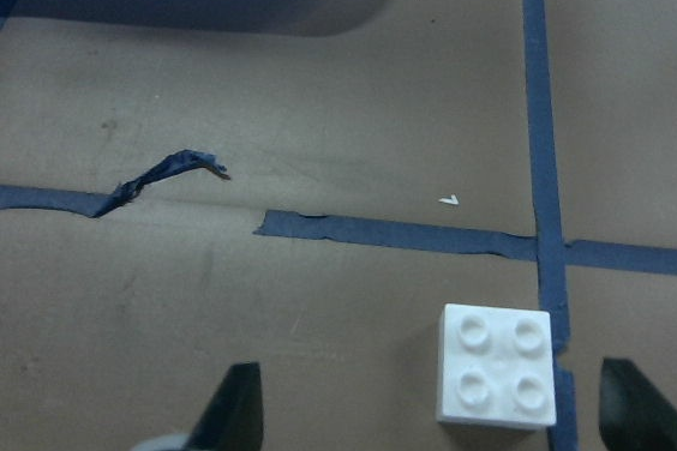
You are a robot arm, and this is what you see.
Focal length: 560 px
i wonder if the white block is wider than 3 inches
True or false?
False.
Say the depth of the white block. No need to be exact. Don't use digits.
Six inches.
